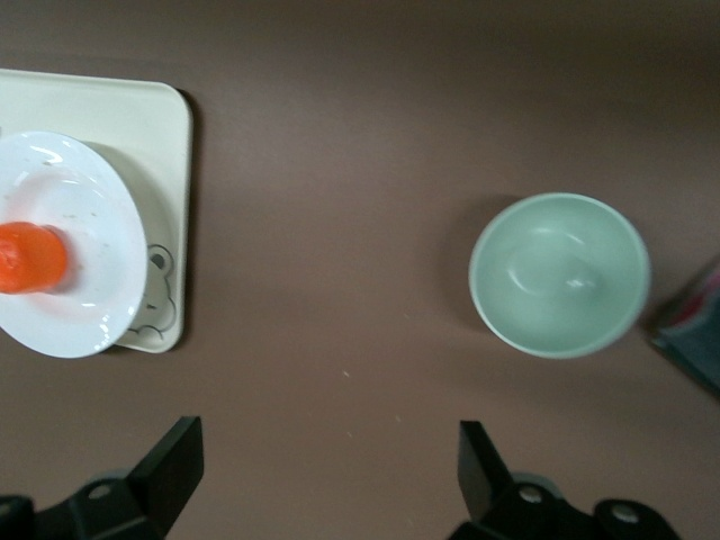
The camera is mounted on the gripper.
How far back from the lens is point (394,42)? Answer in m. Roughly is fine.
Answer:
About 0.37 m.
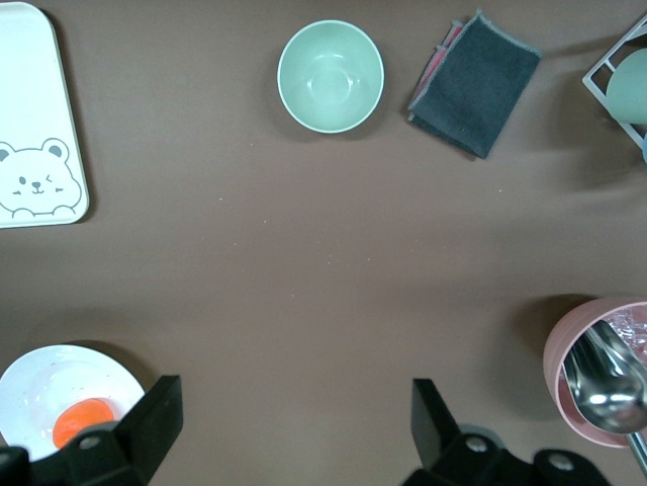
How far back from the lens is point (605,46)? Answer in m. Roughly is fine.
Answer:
About 0.48 m.
